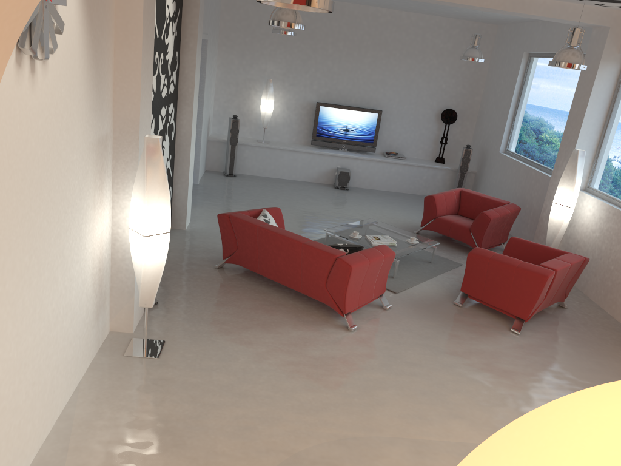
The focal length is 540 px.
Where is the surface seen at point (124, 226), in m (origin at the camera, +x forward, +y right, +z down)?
(4.38, -1.51, -0.05)

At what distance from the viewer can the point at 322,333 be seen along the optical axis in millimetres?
5137

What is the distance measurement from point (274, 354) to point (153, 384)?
42.3 inches

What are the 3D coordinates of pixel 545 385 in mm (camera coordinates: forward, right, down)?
(4778, 2088, 1355)

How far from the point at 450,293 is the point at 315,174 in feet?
16.9

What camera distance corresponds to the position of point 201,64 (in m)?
9.04

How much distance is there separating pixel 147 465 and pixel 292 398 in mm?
1200

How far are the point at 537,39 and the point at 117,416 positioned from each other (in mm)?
8728

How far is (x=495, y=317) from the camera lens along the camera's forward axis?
599 centimetres

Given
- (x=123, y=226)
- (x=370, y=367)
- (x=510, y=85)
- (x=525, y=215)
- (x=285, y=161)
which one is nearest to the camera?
(x=123, y=226)

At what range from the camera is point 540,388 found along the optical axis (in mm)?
4720

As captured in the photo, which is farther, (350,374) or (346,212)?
(346,212)

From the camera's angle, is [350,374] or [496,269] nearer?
[350,374]

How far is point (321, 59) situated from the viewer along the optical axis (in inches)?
426

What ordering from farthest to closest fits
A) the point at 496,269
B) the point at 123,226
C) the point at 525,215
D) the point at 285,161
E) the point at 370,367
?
the point at 285,161 → the point at 525,215 → the point at 496,269 → the point at 370,367 → the point at 123,226

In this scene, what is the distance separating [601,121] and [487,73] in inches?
169

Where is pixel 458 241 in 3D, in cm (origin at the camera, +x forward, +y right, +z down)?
(849, 234, 14)

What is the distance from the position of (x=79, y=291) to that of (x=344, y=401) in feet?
6.95

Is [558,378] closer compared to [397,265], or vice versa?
[558,378]

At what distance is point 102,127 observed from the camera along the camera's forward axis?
12.7ft

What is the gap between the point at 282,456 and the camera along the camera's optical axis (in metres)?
3.52

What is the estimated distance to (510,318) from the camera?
6.03 m

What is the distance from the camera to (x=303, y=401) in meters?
4.10
